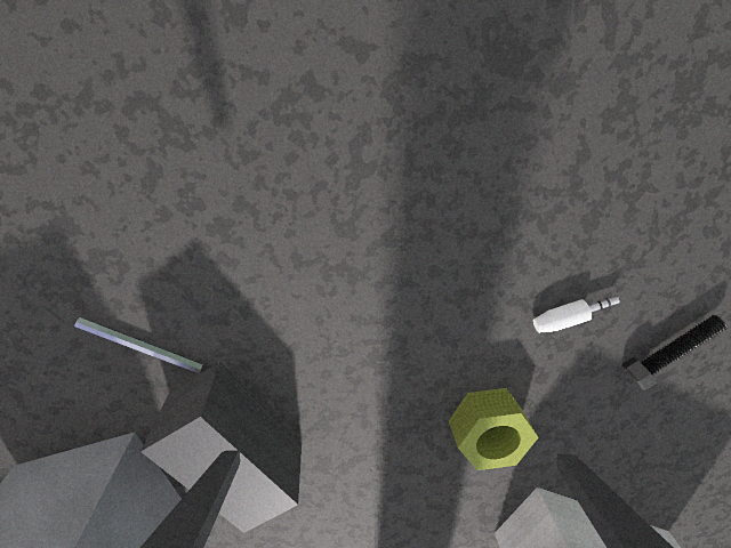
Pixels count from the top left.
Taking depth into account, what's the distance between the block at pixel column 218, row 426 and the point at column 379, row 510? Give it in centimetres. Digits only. 11.9
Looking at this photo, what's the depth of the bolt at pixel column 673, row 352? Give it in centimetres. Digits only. 19.3
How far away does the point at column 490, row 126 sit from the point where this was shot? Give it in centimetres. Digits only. 15.2
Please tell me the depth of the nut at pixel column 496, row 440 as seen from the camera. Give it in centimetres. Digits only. 20.9
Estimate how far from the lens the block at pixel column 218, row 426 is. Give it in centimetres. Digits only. 16.1
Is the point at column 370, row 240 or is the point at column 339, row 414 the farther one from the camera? point at column 339, row 414
